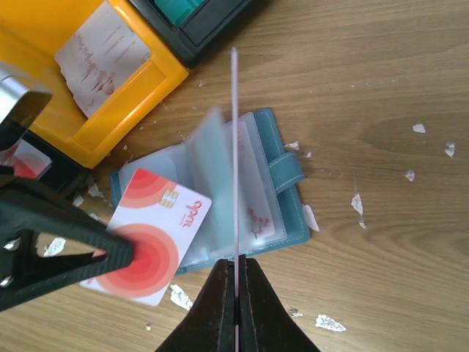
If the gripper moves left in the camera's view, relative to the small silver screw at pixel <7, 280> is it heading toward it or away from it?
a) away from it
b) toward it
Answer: b)
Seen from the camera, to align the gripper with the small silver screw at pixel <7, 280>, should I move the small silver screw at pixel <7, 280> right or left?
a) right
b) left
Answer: a)
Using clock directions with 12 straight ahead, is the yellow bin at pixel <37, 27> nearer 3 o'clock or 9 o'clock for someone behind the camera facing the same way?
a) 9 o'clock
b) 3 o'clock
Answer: a)
